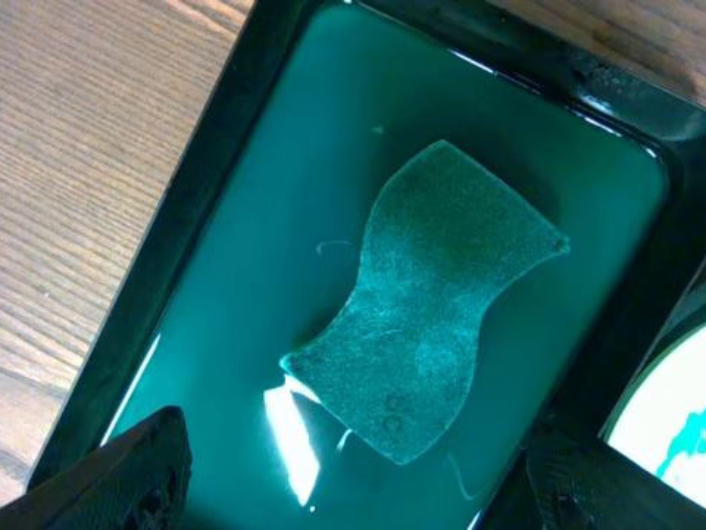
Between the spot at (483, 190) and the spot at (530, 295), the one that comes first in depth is the spot at (483, 190).
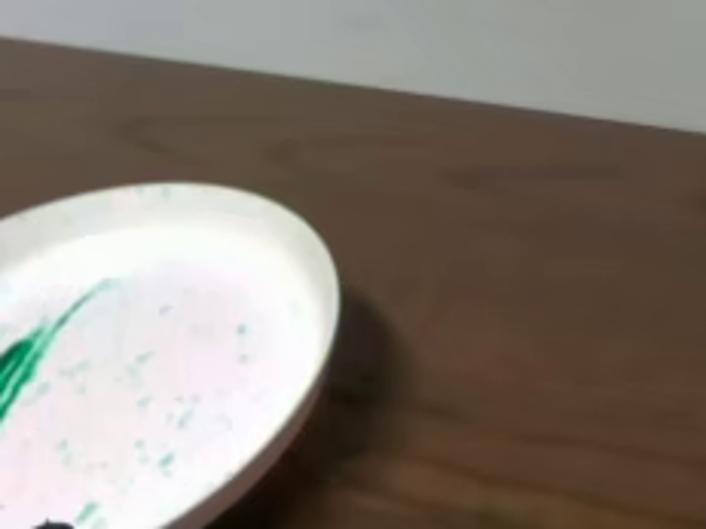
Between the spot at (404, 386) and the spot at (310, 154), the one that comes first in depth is the spot at (404, 386).
